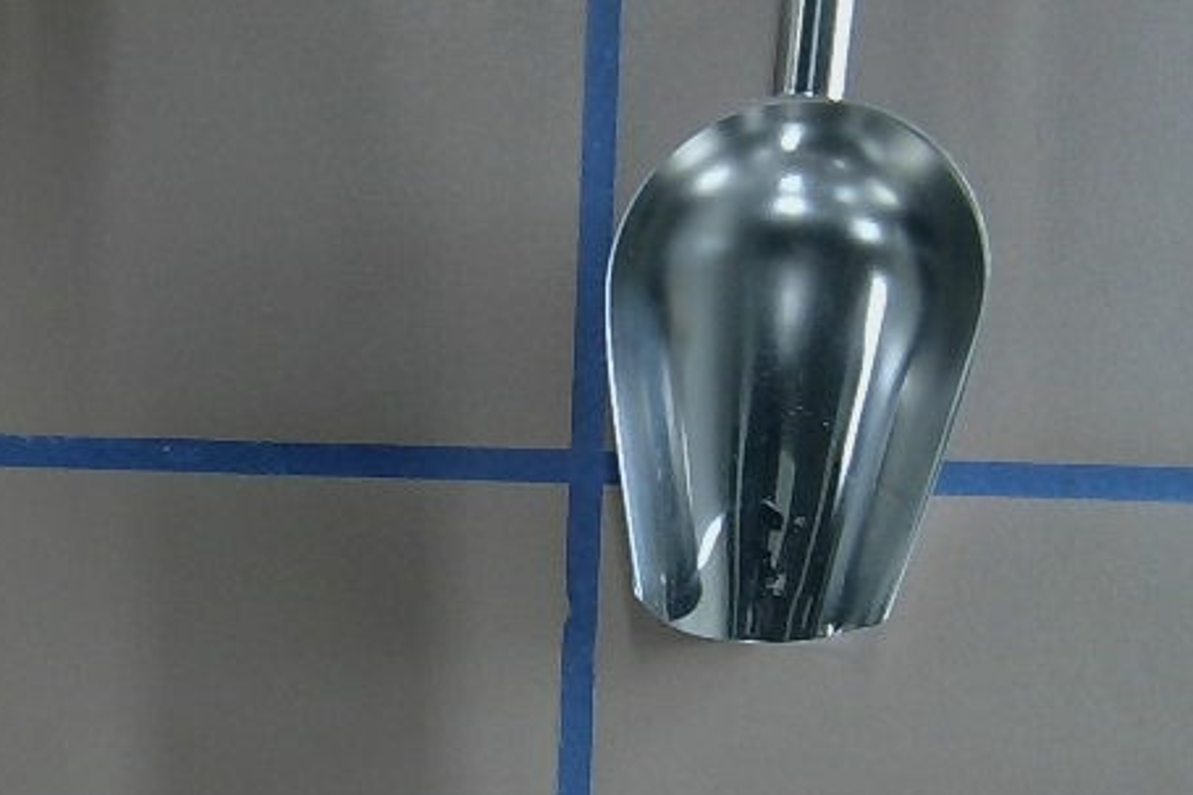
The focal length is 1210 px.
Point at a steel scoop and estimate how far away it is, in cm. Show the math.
Position in the image: (793, 373)
Edge pixels: (609, 265), (987, 265)
Size in the image = 987 - 609 = 378 px
Actual size ≈ 9.5 cm
Depth = focal length * actual size / size in the image = 1210 * 9.5 / 378 = 30.4 cm
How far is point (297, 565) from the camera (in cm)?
36.3
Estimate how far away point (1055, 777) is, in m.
0.347
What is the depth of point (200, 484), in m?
0.365
